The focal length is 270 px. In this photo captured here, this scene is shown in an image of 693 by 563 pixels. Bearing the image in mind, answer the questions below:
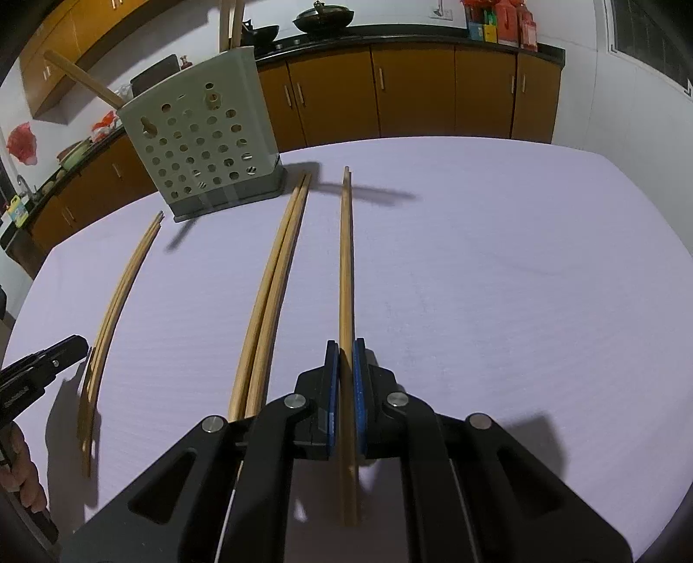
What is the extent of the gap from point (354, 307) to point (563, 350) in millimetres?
128

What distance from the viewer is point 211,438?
0.06m

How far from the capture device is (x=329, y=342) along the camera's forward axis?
12.0 cm

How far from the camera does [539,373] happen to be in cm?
10.7

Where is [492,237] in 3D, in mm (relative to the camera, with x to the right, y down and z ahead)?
(105, -32, 171)

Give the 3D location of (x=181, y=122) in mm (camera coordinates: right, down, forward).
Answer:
(-141, -135, 165)

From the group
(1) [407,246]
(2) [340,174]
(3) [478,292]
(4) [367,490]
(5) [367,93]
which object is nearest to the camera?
(4) [367,490]

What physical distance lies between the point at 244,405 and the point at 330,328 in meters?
0.06

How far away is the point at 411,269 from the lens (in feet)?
0.53

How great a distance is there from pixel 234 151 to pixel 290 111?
44.69 inches

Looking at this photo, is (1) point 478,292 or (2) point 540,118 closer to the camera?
(1) point 478,292

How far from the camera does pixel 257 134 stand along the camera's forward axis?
0.626 feet

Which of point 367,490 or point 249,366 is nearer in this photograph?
point 367,490

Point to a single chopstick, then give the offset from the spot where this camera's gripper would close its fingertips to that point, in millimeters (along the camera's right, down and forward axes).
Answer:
(345, 269), offset (-2, -44, 37)

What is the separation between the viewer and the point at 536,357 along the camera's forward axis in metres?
0.11

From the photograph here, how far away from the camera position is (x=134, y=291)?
190 mm

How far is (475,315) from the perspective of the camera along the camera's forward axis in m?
0.14

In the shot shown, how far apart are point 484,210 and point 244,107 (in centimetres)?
21.0
